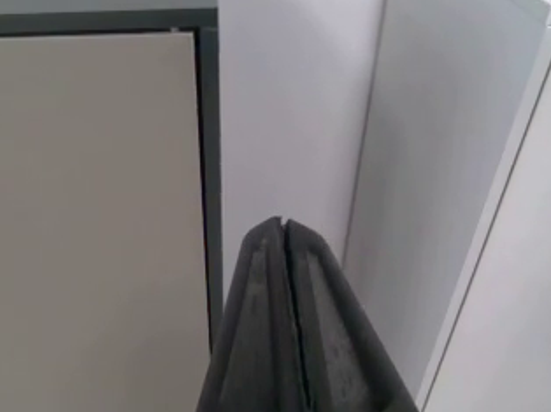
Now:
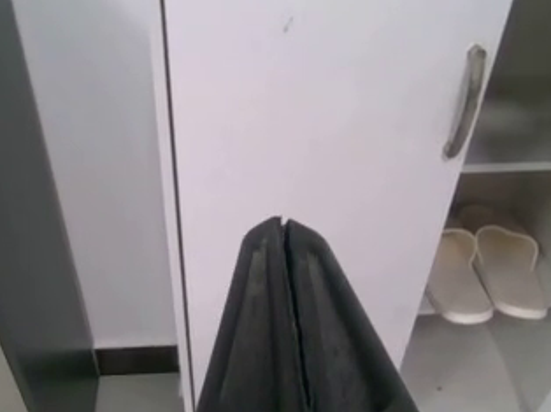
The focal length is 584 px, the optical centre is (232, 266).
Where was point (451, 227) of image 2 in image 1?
out of view
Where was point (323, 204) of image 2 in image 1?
out of view
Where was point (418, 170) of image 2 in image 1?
out of view
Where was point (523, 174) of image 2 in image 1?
out of view
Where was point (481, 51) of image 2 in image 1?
out of view
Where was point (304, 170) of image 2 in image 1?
out of view
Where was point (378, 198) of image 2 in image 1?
out of view
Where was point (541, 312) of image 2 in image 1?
out of view
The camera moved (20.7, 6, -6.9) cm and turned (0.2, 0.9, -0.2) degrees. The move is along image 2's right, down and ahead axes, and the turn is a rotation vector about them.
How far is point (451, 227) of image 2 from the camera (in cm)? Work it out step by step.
In image 1: out of view, so can't triangulate
Depth by eye ≈ 78.4 cm
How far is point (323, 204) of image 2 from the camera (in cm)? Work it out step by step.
In image 1: out of view, so can't triangulate
Depth by eye ≈ 49.1 cm
